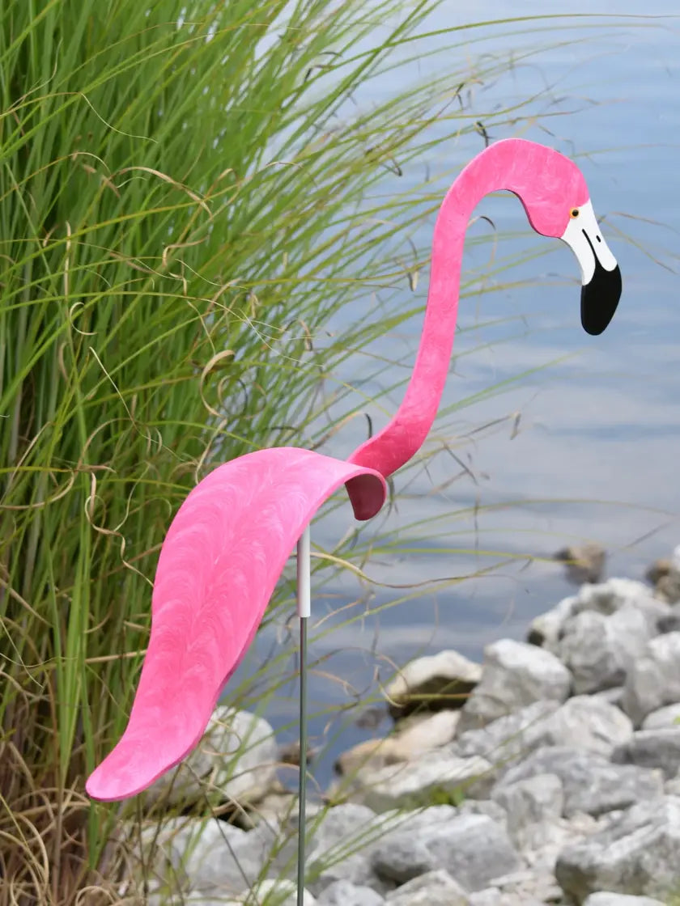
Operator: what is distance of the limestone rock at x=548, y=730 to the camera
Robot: About 306 centimetres from the camera.
